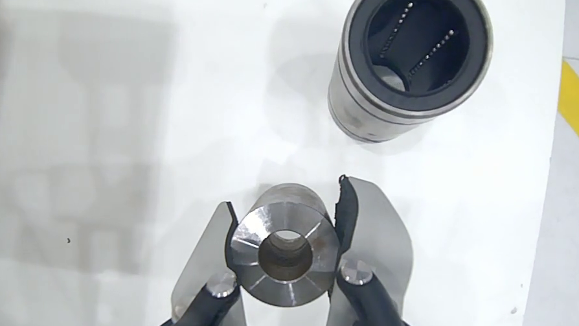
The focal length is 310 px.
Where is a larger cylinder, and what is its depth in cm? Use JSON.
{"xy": [359, 96], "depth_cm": 10.8}
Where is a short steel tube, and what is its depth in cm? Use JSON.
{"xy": [248, 239], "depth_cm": 10.0}
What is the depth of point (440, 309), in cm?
17.8
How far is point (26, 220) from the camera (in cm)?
18.8
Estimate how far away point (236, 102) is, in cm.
17.5
